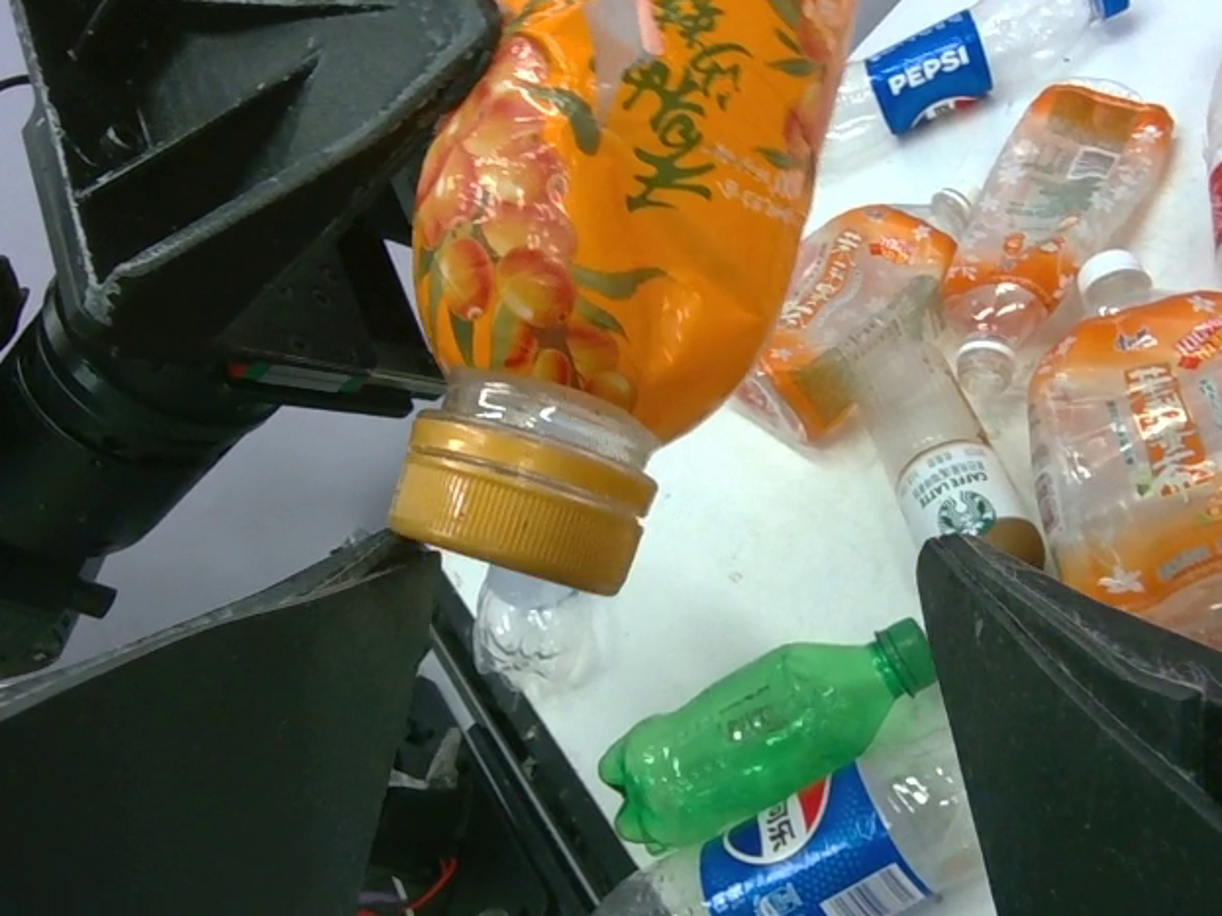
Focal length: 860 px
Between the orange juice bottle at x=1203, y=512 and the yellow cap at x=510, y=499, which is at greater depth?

The orange juice bottle.

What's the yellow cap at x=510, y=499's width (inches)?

Approx. 0.7 inches.

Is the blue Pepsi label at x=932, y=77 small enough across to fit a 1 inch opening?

No.

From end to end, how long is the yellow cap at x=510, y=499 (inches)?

Approx. 1.4 inches.

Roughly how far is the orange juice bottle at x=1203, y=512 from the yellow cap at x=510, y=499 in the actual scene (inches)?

Approx. 11.0 inches.

